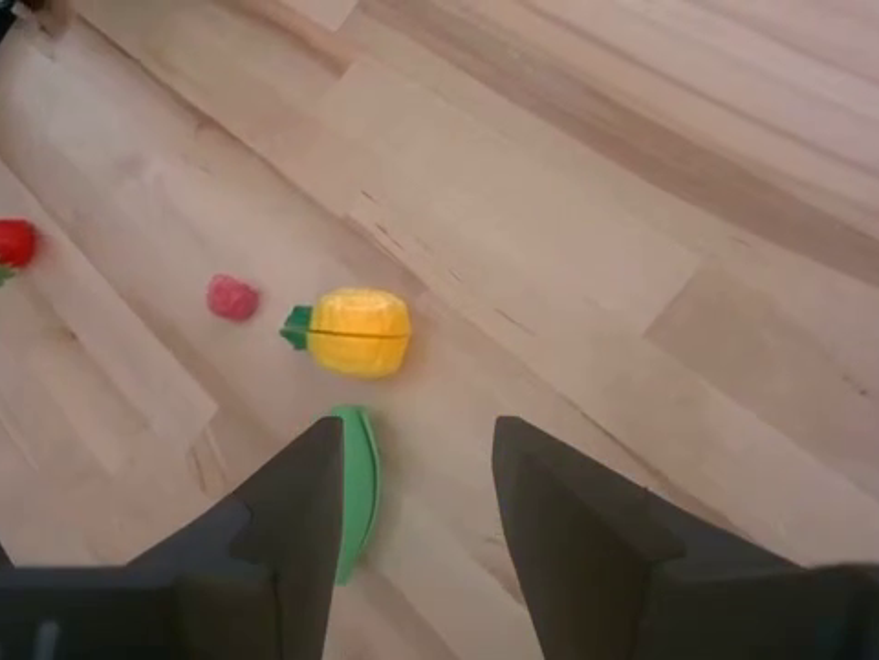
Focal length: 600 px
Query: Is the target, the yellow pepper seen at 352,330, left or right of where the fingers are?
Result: left
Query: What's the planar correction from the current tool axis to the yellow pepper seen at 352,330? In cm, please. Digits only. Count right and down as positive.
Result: (-2.0, 4.9)
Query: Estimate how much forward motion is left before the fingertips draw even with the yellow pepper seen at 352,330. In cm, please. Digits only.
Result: 18.7
